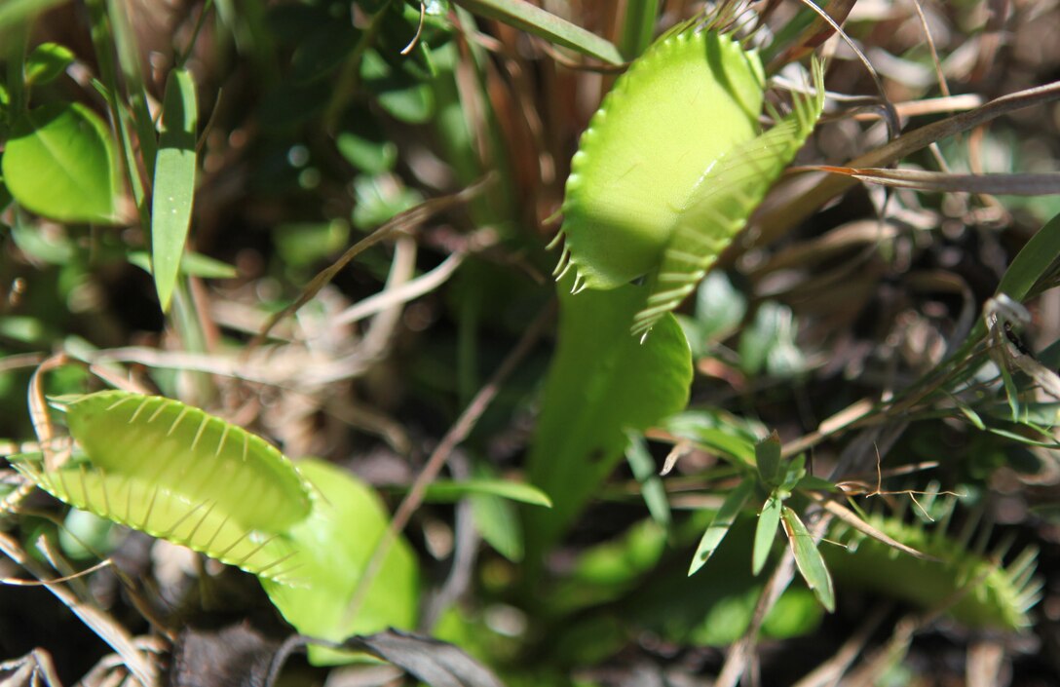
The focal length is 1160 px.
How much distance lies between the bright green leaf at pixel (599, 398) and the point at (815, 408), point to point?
roughly 30 mm

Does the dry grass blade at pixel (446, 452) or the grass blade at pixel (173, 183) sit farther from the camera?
the dry grass blade

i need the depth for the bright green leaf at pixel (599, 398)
roughly 115 mm

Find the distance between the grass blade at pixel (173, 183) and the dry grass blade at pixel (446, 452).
roughly 40 mm

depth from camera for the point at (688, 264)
roughly 90 mm

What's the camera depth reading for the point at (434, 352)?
roughly 138 mm

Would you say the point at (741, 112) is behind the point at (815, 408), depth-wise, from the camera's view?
no

